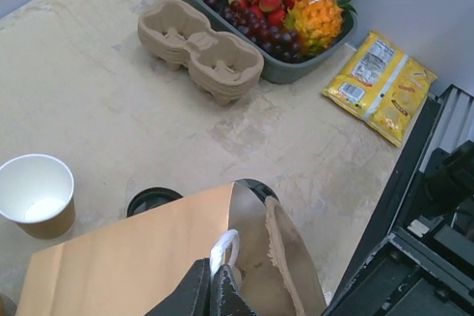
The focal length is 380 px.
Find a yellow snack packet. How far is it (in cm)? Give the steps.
Location: (381, 86)
Endpoints: (348, 62), (416, 110)
Size in the image = √((416 - 348)² + (110 - 62)²) = 83 px
Actual size ≈ 16.1 cm
Distance from the camera = focal length × actual size / size in the image = 380 × 16.1 / 83 = 73.7 cm
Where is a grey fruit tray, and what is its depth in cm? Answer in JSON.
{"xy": [278, 71], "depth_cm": 65.1}
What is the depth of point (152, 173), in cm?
56.0
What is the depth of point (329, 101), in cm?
70.3
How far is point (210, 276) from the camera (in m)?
0.125
